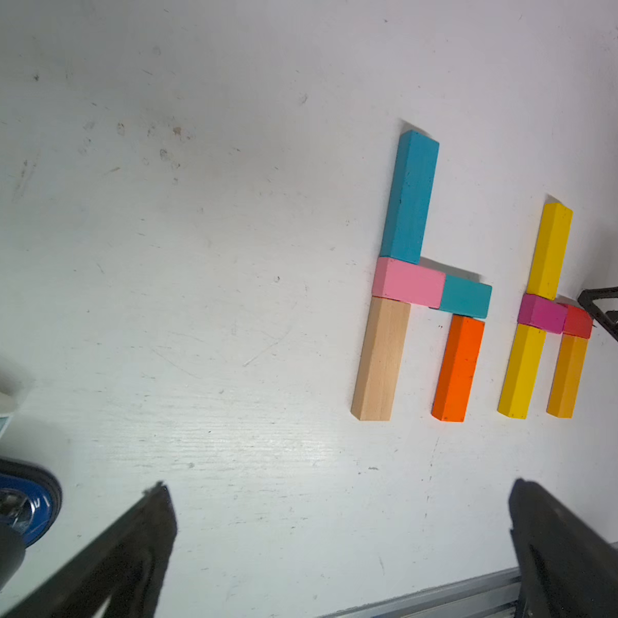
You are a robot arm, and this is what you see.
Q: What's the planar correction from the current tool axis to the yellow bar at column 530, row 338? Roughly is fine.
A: Right: 19 cm, then down: 10 cm.
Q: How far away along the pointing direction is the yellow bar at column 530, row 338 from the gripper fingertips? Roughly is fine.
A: 24 cm.
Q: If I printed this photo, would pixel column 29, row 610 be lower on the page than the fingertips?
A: Yes.
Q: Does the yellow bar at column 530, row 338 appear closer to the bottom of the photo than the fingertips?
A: No.
